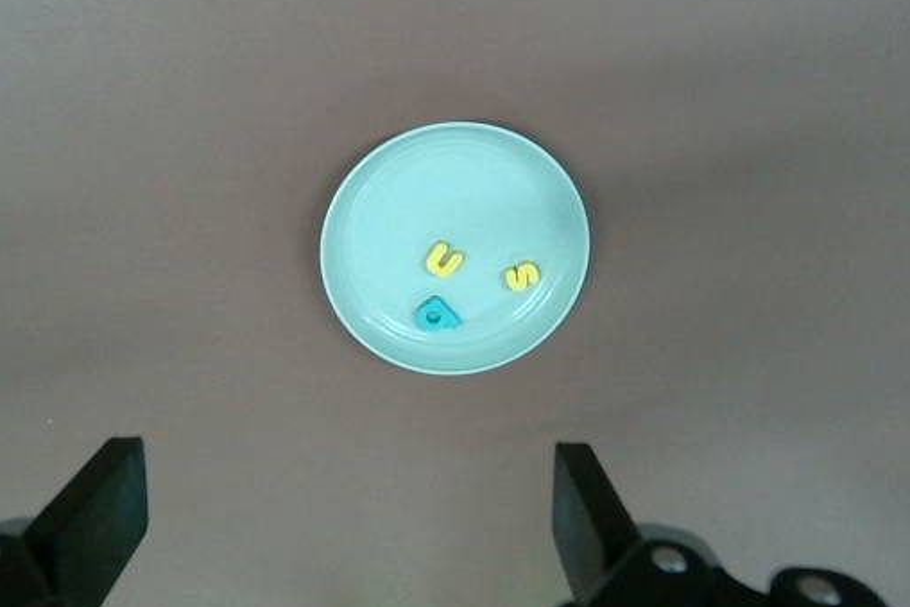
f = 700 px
Edge to edge, the blue plate spans 19.7 centimetres.
